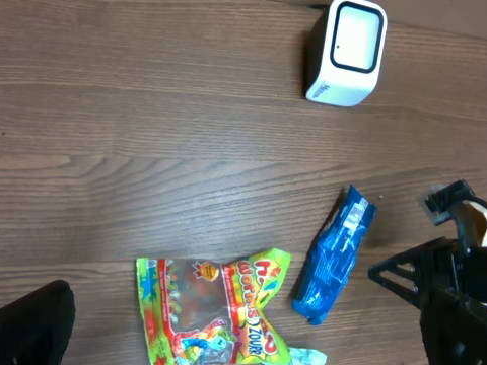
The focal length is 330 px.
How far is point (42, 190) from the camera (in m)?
0.369
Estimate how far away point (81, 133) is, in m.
0.391
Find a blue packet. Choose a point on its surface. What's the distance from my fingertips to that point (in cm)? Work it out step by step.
Where the fingertips would meet: pixel (240, 299), depth ≈ 9.5 cm
Blue packet: pixel (333, 266), depth ≈ 41.3 cm
Ahead = object depth - fingertip depth = 41.3 - 9.5 = 31.8 cm
Right of the fingertips ≈ 11.3 cm
Down from the fingertips ≈ 7.0 cm
Straight-line distance = √(ahead² + right² + down²) = √(31.8² + 11.3² + 7.0²) = 34.5 cm
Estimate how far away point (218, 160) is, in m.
0.433
